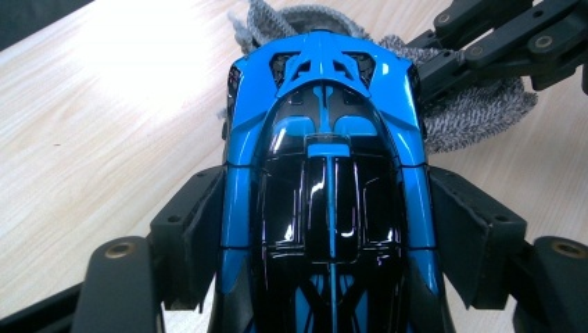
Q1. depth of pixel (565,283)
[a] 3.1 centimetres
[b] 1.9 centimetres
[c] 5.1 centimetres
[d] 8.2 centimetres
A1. c

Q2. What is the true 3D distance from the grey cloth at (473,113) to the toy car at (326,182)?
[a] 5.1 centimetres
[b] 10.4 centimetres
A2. b

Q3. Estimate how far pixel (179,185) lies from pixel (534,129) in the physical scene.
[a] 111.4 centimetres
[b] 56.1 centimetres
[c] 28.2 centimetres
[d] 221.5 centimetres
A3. c

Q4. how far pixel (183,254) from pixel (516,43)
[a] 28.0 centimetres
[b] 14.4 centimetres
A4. b

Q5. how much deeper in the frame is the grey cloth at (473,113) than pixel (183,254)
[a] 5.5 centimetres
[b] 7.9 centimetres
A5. b

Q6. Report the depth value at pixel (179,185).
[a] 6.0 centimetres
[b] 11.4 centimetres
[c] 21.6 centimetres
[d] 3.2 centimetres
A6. c

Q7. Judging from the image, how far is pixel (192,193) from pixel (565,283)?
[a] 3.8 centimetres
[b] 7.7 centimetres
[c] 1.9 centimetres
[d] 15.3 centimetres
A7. b

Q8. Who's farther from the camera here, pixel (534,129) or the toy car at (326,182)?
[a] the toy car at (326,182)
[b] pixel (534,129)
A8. b

